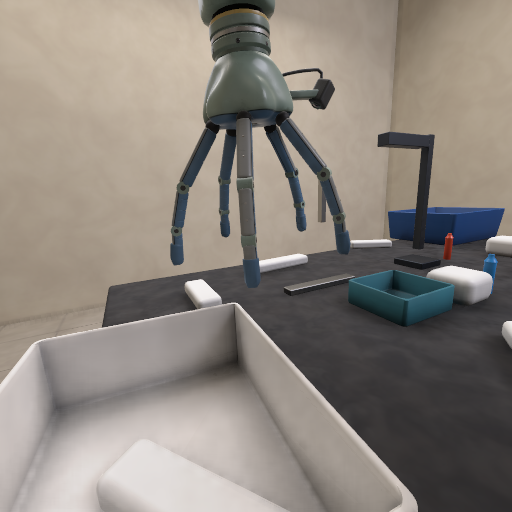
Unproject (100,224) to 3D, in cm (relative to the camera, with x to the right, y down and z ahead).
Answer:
(-146.8, -29.7, 248.8)

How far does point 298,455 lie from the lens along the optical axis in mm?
216

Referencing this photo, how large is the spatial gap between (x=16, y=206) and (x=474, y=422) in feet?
9.84

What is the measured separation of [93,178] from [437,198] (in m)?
3.99

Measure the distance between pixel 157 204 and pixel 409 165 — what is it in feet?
11.20

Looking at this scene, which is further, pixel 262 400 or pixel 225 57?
pixel 262 400

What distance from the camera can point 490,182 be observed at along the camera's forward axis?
292.6 centimetres

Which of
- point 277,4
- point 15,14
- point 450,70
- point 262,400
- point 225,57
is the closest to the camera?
point 225,57

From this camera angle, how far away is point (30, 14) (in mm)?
2034

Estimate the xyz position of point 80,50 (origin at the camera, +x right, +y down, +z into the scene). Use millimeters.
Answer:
(-1466, -1717, 2201)

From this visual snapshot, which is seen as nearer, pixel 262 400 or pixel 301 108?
pixel 262 400

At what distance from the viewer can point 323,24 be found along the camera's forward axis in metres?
3.13

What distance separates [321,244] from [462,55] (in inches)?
104.50

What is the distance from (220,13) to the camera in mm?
239

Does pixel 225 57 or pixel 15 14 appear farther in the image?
pixel 15 14

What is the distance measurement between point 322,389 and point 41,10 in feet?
10.59

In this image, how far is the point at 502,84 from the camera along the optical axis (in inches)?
107.46

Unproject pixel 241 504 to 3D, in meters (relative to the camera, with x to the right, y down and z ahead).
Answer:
(-0.009, 0.156, 0.165)

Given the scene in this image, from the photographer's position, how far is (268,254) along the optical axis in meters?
3.36

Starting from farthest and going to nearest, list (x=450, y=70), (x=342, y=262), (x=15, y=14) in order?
(x=450, y=70), (x=15, y=14), (x=342, y=262)

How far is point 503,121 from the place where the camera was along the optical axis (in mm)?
2761

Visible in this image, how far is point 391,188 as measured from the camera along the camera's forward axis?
4010mm

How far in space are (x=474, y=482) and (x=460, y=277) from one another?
396 mm
